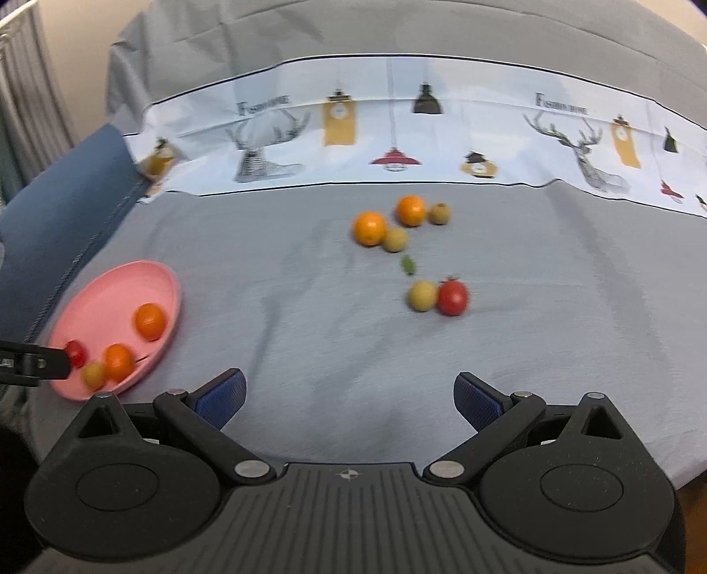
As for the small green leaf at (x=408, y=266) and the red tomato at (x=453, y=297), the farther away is the small green leaf.
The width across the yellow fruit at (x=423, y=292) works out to 2.7 cm.
